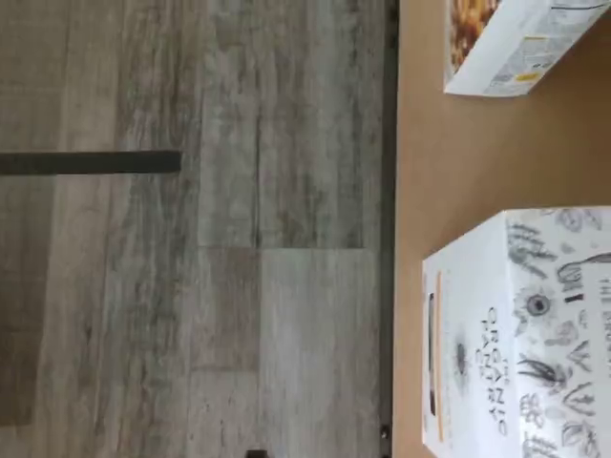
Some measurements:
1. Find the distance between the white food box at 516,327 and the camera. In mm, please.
207
